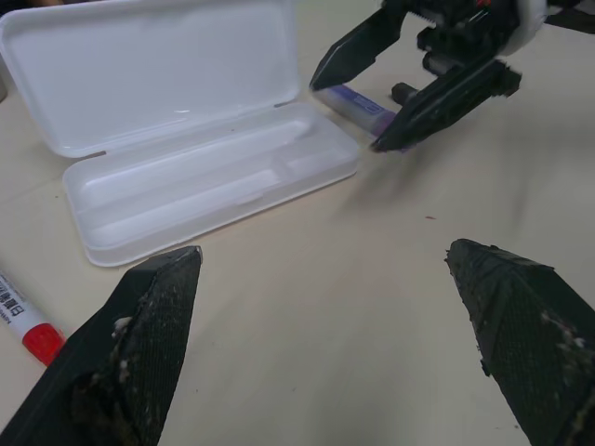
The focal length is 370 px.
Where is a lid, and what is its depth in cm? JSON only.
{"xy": [79, 67], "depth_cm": 25.0}
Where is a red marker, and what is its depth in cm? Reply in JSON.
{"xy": [42, 339], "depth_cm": 17.8}
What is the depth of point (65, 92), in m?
0.251
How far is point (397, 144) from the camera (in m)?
0.190
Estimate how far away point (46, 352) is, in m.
0.175
